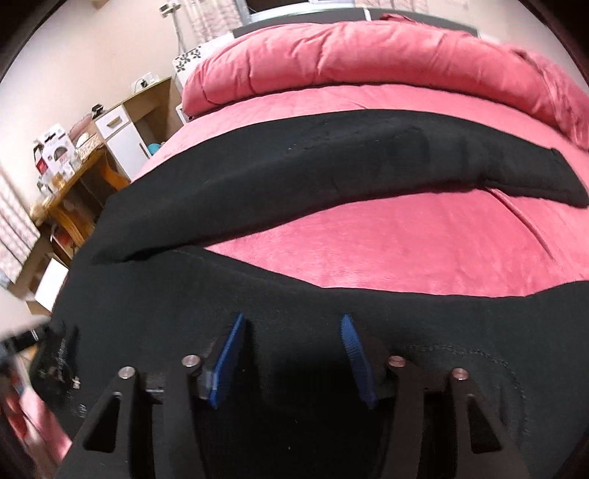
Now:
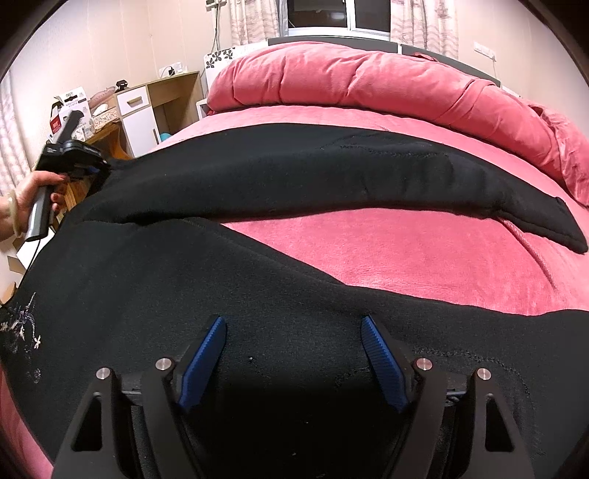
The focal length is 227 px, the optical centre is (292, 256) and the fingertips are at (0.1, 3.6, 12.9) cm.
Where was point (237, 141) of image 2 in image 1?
[212, 156]
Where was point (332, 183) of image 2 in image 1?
[301, 189]
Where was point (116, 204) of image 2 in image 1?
[116, 247]
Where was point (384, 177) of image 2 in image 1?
[352, 171]
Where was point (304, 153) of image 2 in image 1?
[270, 163]
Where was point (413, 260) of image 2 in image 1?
[390, 254]
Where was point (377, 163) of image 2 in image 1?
[343, 158]
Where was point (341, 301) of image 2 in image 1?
[319, 305]
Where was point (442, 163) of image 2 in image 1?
[415, 142]
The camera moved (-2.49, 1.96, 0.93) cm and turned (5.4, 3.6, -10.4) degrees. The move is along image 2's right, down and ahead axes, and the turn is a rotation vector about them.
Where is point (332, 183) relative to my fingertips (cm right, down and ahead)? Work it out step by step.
Same point in image 1: (301, 189)
Lens distortion: small
Corrected for the turn = (301, 189) rotated by (-5.4, -3.6, 10.4) degrees = (297, 213)
Disparity in x = 297 - 332 = -35 px
Pixels from centre = 297 - 292 = 5 px
Depth = (focal length * move right - pixels from centre * move ahead) / disparity = (227 * (-2.49) - 5 * 0.93) / (-35) = (-565.23 - 4.65) / (-35) = -569.88 / (-35) = 16.3 cm
Right of the camera ≈ 3.0 cm
Down from the camera ≈ -5.6 cm
From the fingertips = (right, down, depth) - fingertips = (3.0, -5.6, 16.3) - (0.1, 3.6, 12.9) = (2.9, -9.2, 3.4) cm
Would the fingertips close on that exact spot? no
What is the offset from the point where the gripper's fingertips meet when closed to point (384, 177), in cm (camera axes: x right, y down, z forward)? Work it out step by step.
Same point in image 1: (352, 171)
Lens distortion: too large to triangulate
Depth by eye ≈ 15.7 cm
Right of the camera ≈ 7.1 cm
Down from the camera ≈ -6.2 cm
From the fingertips = (right, down, depth) - fingertips = (7.1, -6.2, 15.7) - (0.1, 3.6, 12.9) = (7.0, -9.8, 2.8) cm
Would the fingertips close on that exact spot? no
